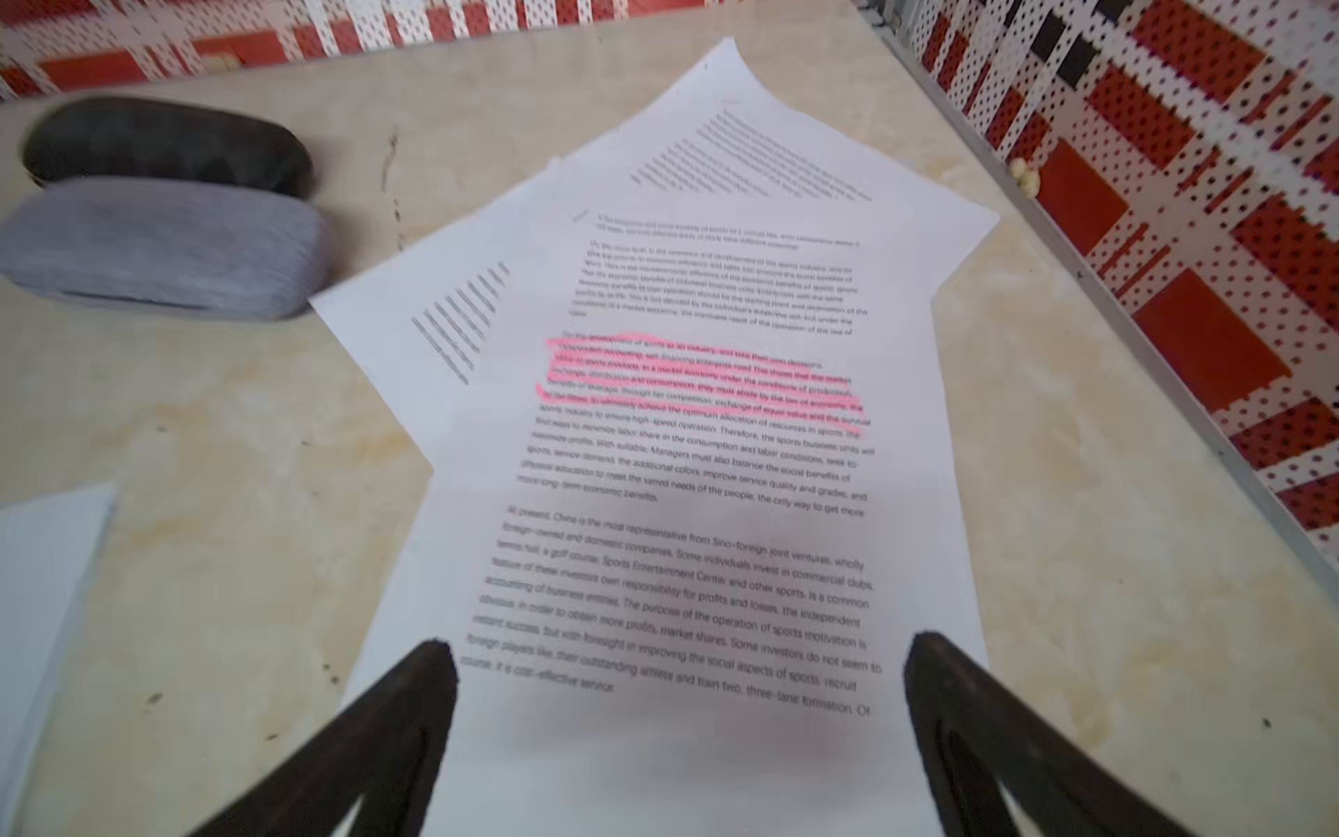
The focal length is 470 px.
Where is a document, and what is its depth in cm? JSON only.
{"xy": [681, 562], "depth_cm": 18.5}
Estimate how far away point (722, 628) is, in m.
0.174
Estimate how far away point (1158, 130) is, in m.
0.259
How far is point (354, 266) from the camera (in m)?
0.265
